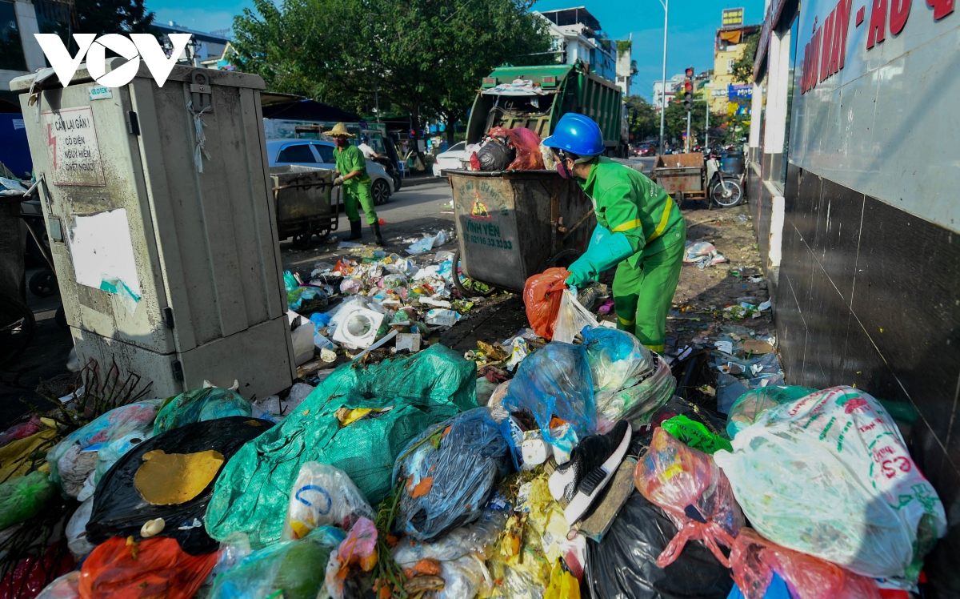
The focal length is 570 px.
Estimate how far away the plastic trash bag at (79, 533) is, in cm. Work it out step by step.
Endpoints: (92, 496), (76, 561)
Actual size ≈ 24.6 cm
Apparent size = √((92 - 76)² + (561 - 496)²) = 67 px
Depth = focal length · actual size / apparent size = 570 · 24.6 / 67 = 209.3 cm
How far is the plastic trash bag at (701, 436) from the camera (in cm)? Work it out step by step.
Endpoints: (671, 417), (729, 452)
Actual size ≈ 23.3 cm
Apparent size = √((729 - 671)² + (452 - 417)²) = 68 px
Depth = focal length · actual size / apparent size = 570 · 23.3 / 68 = 195.3 cm
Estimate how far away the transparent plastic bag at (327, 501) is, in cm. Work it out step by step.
Endpoints: (285, 516), (375, 516)
Actual size ≈ 29.6 cm
Apparent size = 375 - 285 = 90 px
Depth = focal length · actual size / apparent size = 570 · 29.6 / 90 = 187.5 cm
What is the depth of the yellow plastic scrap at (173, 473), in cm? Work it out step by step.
Endpoints: (134, 476), (214, 476)
Actual size ≈ 30.2 cm
Apparent size = 214 - 134 = 80 px
Depth = focal length · actual size / apparent size = 570 · 30.2 / 80 = 215.2 cm
